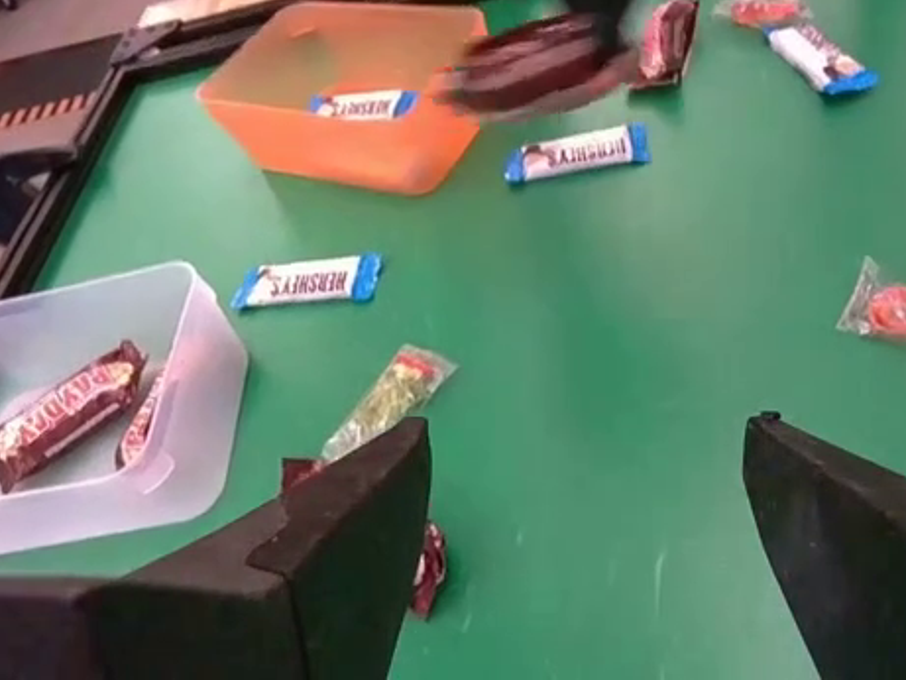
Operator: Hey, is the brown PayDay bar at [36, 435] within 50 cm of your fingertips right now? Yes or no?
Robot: Yes
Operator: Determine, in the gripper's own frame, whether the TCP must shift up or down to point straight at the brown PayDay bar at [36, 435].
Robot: Down
